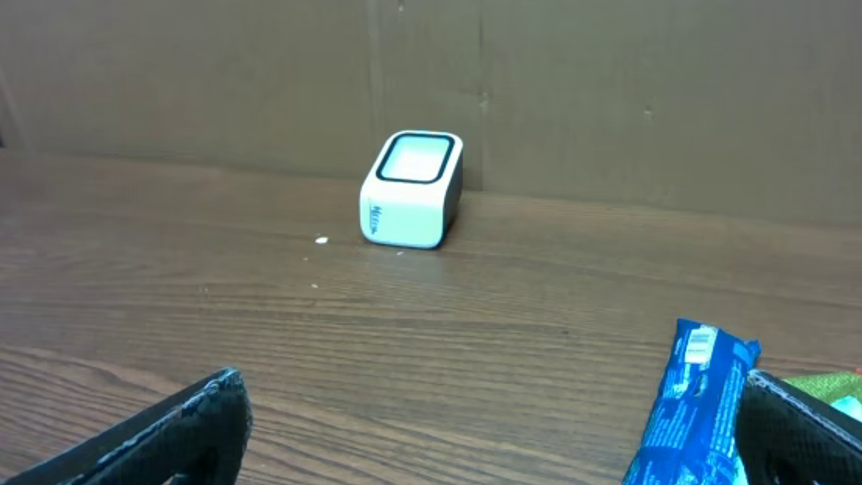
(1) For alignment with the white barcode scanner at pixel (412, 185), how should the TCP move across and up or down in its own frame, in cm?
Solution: Left: 8.0 cm and down: 11.4 cm.
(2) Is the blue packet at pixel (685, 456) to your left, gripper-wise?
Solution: Nope.
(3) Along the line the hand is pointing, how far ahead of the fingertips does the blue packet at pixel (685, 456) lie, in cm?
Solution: 11.1 cm.
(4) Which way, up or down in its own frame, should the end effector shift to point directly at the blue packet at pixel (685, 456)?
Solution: Down.
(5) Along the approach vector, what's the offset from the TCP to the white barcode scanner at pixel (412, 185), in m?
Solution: 0.398 m.
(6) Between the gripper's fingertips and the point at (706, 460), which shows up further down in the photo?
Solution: The point at (706, 460).
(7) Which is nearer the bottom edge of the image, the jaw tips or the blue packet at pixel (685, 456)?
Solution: The blue packet at pixel (685, 456).
